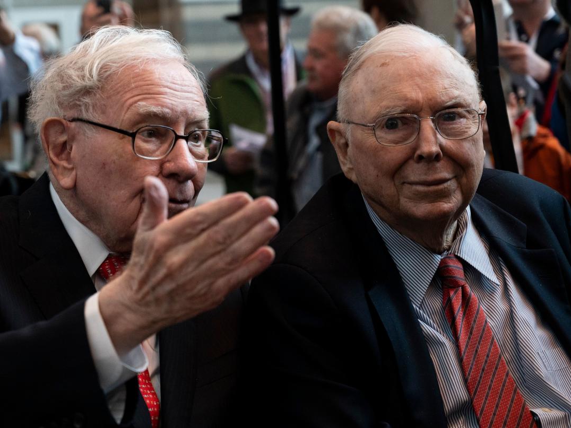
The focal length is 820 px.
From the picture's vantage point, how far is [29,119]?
2.29 meters

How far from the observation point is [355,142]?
214cm

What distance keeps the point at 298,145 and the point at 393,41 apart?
6.32ft

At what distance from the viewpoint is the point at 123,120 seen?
1.99 meters

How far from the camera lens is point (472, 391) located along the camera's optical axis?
1.98 meters

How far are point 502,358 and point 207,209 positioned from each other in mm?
1010

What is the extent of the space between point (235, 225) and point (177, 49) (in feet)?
3.09

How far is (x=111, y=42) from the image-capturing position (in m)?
2.10

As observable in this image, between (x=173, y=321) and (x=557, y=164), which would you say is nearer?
(x=173, y=321)

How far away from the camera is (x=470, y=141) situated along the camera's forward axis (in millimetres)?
2113

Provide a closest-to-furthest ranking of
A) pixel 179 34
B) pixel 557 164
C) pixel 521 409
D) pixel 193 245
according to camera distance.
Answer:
pixel 193 245, pixel 521 409, pixel 557 164, pixel 179 34

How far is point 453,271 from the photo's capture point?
7.03ft

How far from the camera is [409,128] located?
81.9 inches

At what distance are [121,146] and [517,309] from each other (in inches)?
43.3

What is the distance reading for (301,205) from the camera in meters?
4.10

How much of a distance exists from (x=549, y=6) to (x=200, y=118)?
8.16ft

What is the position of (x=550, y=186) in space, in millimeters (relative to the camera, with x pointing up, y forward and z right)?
(109, 3251, 1043)

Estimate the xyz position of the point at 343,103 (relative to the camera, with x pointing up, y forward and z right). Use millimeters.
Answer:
(295, 2197, 154)

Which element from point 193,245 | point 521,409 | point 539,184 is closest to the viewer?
point 193,245

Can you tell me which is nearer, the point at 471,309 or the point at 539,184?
the point at 471,309

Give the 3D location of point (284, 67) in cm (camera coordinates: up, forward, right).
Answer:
(89, 497, -1)

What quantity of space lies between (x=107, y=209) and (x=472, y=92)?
98 cm

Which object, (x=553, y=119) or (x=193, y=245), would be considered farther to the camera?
(x=553, y=119)
